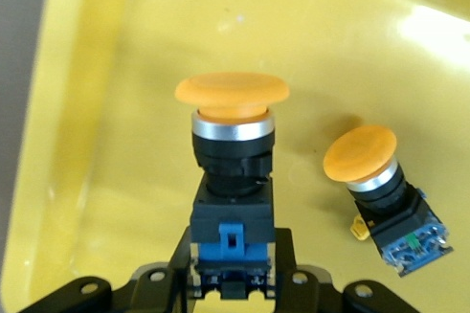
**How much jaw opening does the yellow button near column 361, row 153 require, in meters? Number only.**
0.03

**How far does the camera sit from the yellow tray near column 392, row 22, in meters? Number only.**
0.19

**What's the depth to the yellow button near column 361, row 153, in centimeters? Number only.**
18

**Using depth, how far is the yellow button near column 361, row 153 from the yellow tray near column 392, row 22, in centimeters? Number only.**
7

